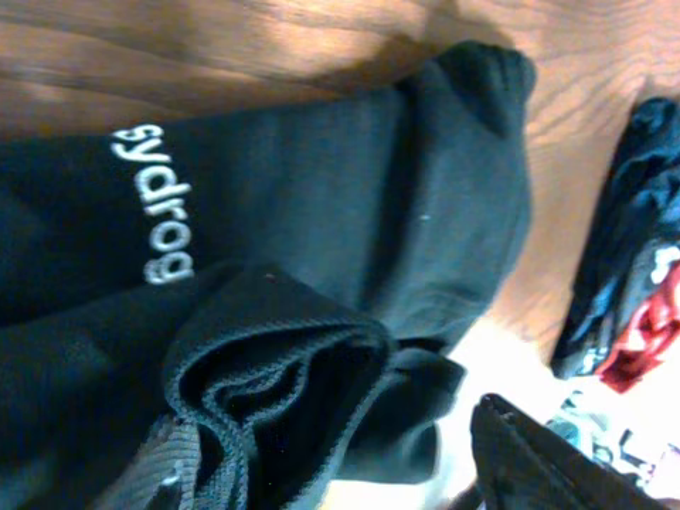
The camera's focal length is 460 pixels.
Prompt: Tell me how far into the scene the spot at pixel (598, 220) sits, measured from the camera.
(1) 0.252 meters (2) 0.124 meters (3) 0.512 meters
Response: (3) 0.512 meters

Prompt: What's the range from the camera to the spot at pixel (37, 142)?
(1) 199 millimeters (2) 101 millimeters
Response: (2) 101 millimeters

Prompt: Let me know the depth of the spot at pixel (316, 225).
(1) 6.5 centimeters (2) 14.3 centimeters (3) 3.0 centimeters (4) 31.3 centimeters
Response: (2) 14.3 centimeters

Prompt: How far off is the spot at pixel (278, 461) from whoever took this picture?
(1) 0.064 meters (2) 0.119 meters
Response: (2) 0.119 meters

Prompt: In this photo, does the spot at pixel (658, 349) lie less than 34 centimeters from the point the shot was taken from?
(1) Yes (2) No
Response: (2) No

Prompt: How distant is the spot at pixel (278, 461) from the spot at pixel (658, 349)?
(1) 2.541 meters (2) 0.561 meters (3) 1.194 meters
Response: (2) 0.561 meters

